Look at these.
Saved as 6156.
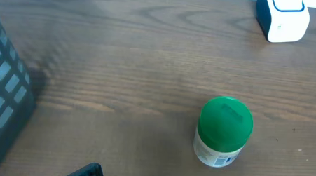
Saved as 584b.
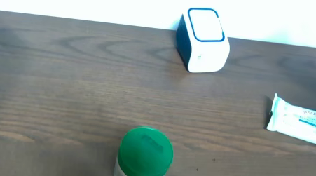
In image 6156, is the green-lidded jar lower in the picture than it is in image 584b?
no
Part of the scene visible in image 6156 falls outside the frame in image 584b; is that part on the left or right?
left
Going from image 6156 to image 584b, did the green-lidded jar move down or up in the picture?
down
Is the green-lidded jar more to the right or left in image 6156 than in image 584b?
right
